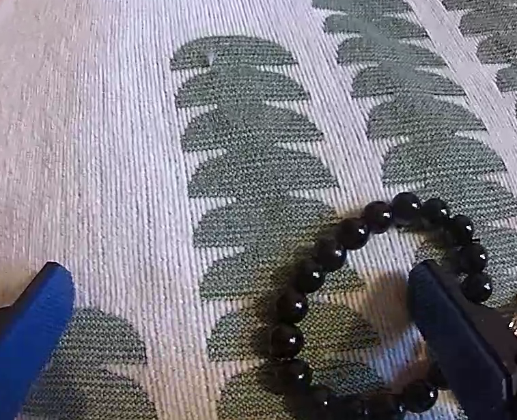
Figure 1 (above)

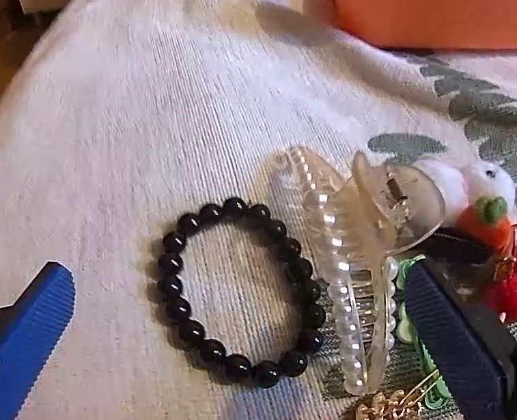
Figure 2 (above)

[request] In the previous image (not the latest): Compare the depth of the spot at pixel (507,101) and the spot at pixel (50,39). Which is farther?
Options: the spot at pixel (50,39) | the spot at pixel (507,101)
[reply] the spot at pixel (50,39)
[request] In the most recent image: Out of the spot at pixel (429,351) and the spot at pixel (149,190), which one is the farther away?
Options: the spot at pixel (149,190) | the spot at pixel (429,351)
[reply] the spot at pixel (149,190)
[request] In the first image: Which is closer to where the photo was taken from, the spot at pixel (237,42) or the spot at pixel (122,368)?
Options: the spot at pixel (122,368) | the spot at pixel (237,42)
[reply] the spot at pixel (122,368)
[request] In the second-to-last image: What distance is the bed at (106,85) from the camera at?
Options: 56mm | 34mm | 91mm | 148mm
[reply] 148mm
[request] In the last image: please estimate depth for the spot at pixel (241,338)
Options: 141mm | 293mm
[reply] 141mm
